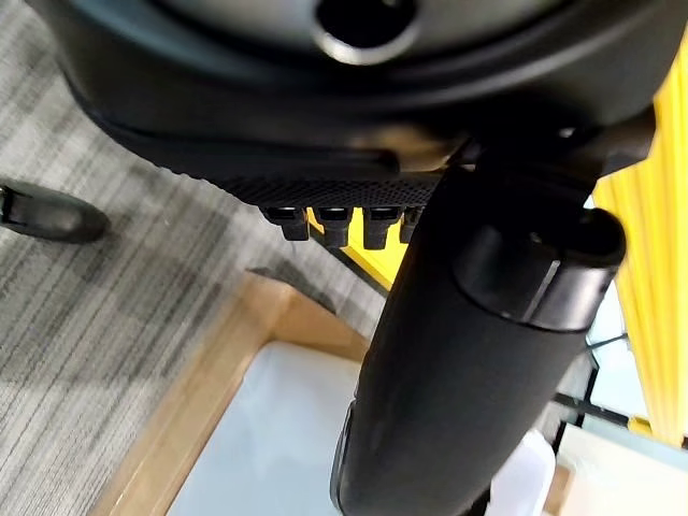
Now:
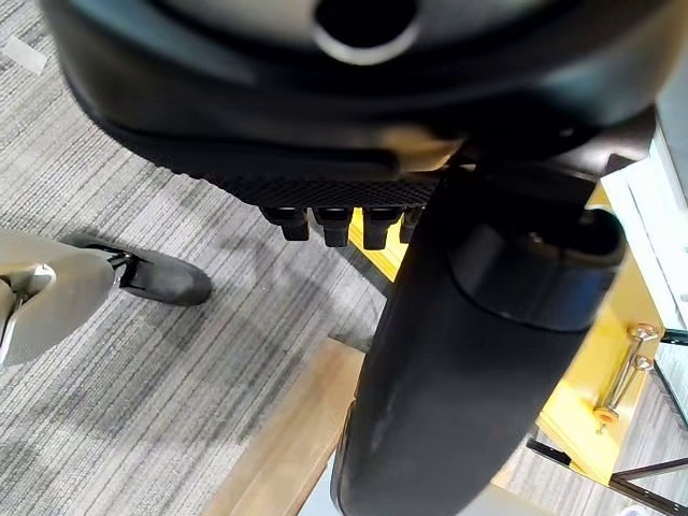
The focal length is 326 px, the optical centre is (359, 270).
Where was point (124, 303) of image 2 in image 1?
[8, 243]
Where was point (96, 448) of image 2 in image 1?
[9, 391]
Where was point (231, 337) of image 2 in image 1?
[138, 273]
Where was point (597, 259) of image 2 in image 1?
on the gripper
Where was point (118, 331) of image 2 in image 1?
[8, 273]
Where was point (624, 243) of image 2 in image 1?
on the gripper
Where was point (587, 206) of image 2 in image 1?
on the gripper
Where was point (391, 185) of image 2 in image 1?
on the gripper
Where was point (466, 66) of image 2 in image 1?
on the gripper
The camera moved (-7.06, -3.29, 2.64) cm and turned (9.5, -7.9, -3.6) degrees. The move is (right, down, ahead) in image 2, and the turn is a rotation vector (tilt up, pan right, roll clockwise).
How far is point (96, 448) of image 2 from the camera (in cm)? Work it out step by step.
Match in image 1: (9, 391)
Lens distortion: small
Without the rotation = (9, 391) rotated by (-9.5, 7.9, 3.6) degrees = (67, 416)
Shift in y = 416 - 448 = -32 px
Pixels from centre = 416 - 270 = 146 px
Depth = (focal length × move down - pixels from centre × move ahead) / shift = (326 × (-3.29) - 146 × 2.64) / (-32) = (-1072.54 - 385.44) / (-32) = -1457.98 / (-32) = 45.6 cm
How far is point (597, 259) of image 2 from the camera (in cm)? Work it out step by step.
Match in image 1: it moves with the camera, so can't triangulate
Depth by eye ≈ 4.7 cm
